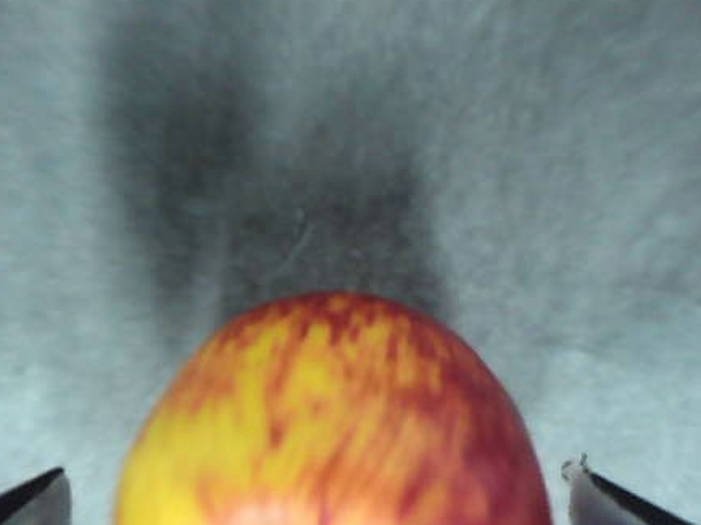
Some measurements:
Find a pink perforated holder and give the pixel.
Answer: I'd need a view that shows the pink perforated holder, and this one doesn't.
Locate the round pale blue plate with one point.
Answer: I can't see the round pale blue plate here.
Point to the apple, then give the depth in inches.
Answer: (334, 503), 4 in
